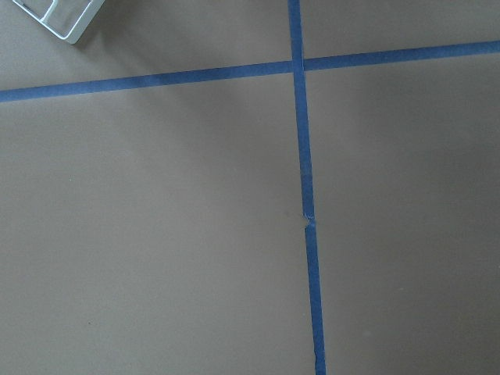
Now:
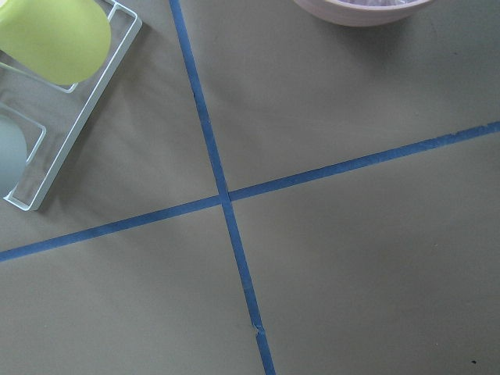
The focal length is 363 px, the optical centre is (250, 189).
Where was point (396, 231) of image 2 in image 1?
[486, 137]
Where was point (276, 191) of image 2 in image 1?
[360, 67]
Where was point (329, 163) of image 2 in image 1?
[428, 44]
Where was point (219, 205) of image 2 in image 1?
[290, 74]
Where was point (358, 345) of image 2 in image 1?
[415, 255]
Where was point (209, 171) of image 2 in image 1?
[286, 30]
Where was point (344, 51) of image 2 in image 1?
out of view
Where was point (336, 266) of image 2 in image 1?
[410, 166]
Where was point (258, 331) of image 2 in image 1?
[309, 223]
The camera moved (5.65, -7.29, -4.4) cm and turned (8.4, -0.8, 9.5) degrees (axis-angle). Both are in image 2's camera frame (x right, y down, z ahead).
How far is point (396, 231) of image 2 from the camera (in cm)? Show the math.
Same point in image 1: (486, 137)
Lens distortion: small
With the camera's turn undone = (486, 137) rotated by (-8.4, 0.8, -9.5) degrees = (482, 152)
Disparity in x = 482 - 396 = 86 px
Pixels from centre = 482 - 250 = 232 px
Depth = (focal length · move right - pixels from centre · move ahead) / disparity = (363 · 5.65 - 232 · (-4.4)) / 86 = (2050.95 - (-1020.8)) / 86 = 3071.75 / 86 = 35.7 cm
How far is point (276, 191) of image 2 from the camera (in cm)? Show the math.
Same point in image 1: (360, 67)
Lens distortion: small
With the camera's turn undone = (360, 67) rotated by (-8.4, 0.8, -9.5) degrees = (344, 107)
Disparity in y = 107 - 191 = -84 px
Pixels from centre = 107 - 189 = -82 px
Depth = (focal length · move down - pixels from centre · move ahead) / disparity = (363 · (-7.29) - (-82) · (-4.4)) / (-84) = (-2646.27 - 360.8) / (-84) = -3007.07 / (-84) = 35.8 cm
